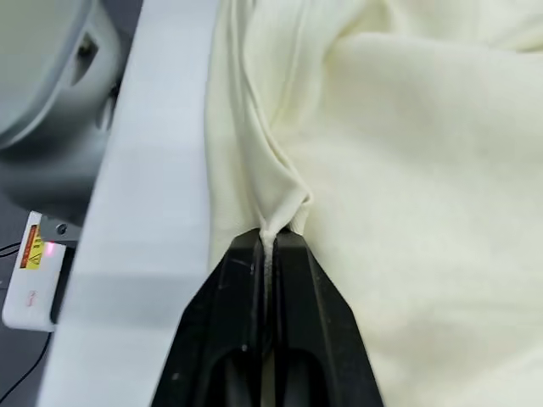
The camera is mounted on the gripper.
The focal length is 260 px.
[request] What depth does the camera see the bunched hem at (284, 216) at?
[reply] 8.7 cm.
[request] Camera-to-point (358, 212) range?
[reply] 9.4 cm.
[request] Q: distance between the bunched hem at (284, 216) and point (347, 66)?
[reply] 6.7 cm.
